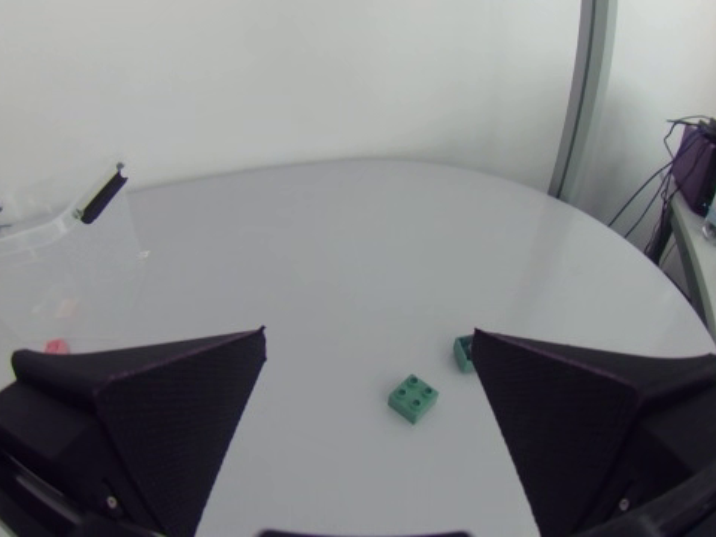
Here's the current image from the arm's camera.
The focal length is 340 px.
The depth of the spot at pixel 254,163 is 69.0 cm.
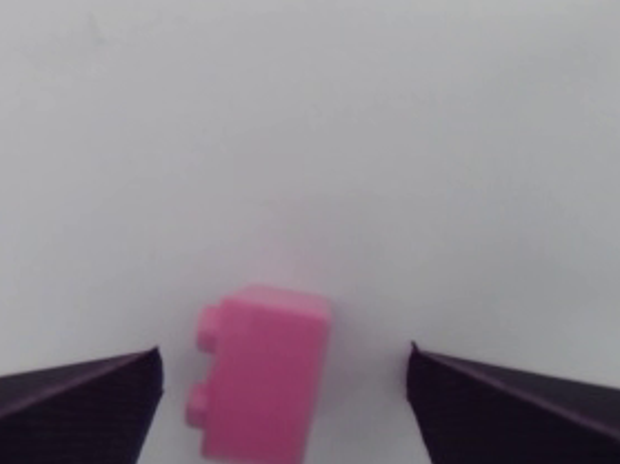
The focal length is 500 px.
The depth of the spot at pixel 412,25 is 11.8 cm.
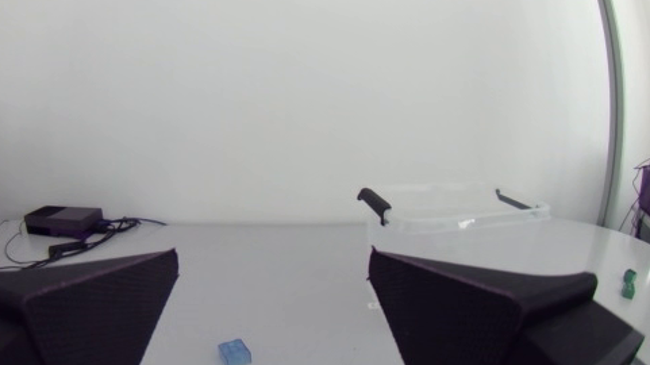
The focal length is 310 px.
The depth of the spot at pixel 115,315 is 5.7 cm.
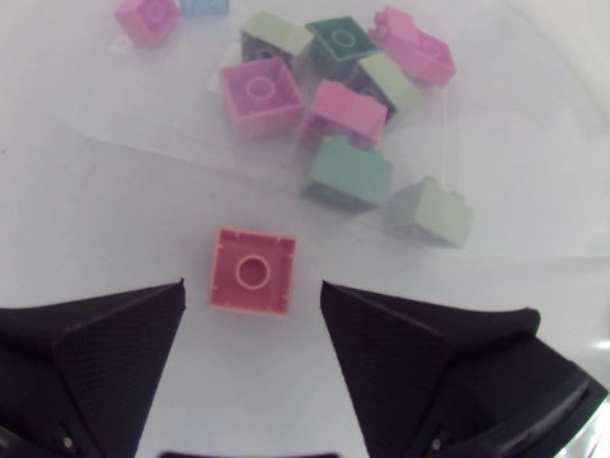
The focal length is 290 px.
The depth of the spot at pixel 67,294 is 10.6 cm.
